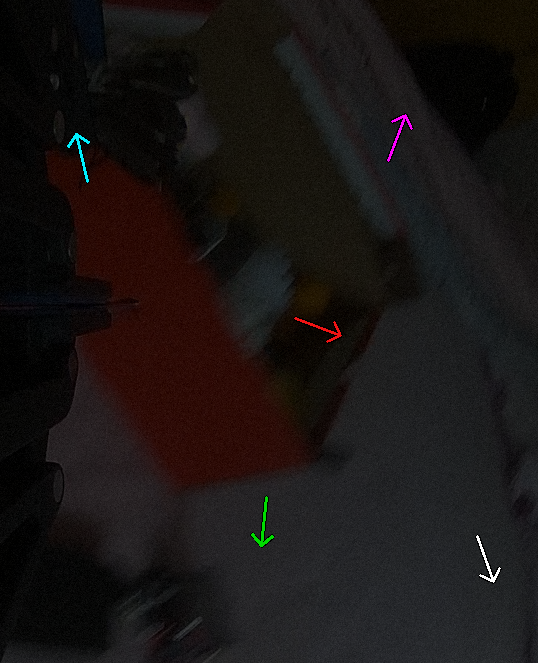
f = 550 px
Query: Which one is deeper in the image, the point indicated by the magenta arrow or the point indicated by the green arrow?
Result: The point indicated by the magenta arrow.
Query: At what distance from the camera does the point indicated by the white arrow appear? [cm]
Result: 102.7 centimeters.
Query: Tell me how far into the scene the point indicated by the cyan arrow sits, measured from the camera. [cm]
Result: 17.6 centimeters.
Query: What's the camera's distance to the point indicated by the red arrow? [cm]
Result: 50.9 centimeters.
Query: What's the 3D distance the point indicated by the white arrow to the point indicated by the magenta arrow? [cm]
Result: 98.1 centimeters.
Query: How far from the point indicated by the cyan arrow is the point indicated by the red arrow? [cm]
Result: 36.6 centimeters.
